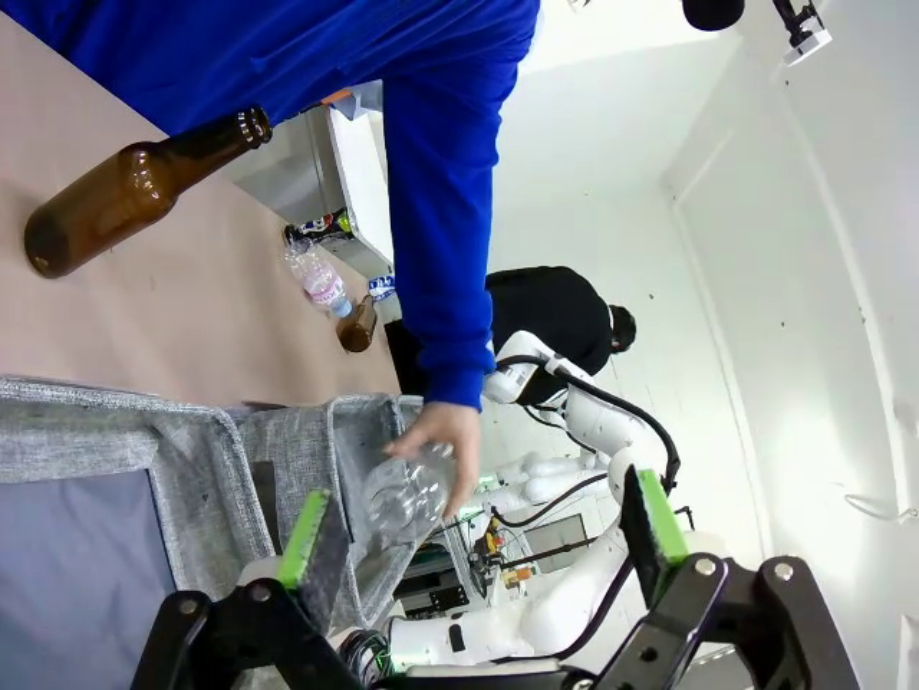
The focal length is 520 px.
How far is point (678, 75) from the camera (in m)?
2.146
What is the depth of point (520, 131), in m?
2.550
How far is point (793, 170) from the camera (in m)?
1.921
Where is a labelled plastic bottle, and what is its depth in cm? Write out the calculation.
Position in the image: (318, 276)
Edge pixels: (305, 289), (335, 269)
Size in the image = sqrt((335 - 305)^2 + (289 - 269)^2) = 36 px
Actual size: about 5.6 cm
Distance from the camera = focal length * actual size / size in the image = 520 * 5.6 / 36 = 80.9 cm
